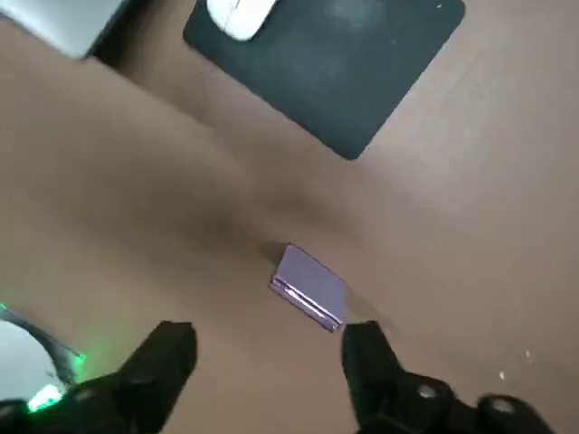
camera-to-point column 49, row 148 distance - 395 mm
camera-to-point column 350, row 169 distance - 351 mm
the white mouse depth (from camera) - 302 mm
